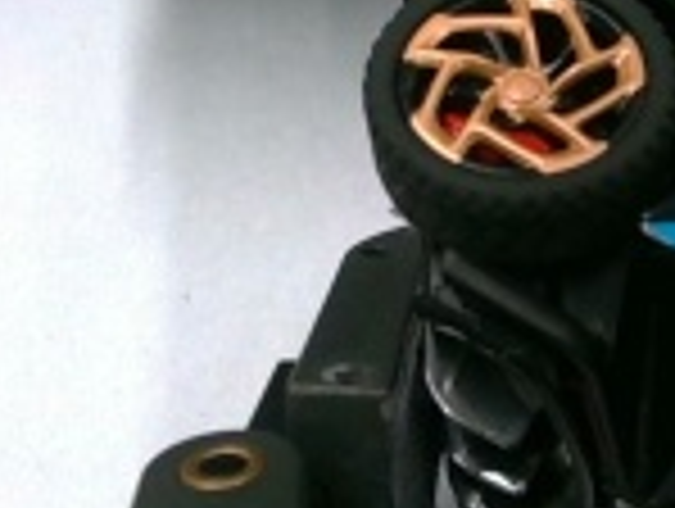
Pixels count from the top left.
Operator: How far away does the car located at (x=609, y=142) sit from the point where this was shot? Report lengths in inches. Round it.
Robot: ~2 inches
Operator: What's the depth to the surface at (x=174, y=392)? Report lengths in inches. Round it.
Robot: ~5 inches
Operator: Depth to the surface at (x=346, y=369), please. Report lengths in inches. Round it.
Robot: ~3 inches
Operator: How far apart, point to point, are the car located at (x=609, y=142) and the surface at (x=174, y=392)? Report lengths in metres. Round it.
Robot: ~0.08 metres
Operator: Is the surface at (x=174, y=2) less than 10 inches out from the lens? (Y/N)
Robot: Y
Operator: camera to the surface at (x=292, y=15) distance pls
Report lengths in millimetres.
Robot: ~158 millimetres
